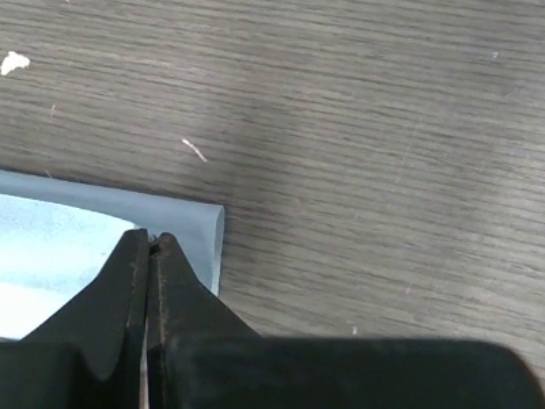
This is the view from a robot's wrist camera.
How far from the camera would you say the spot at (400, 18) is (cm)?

16.3

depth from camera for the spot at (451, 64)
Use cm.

16.5

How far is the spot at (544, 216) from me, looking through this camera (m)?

0.170

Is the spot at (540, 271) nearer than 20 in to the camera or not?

Yes.

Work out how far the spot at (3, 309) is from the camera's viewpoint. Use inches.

7.1

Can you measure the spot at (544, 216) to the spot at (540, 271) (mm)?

15

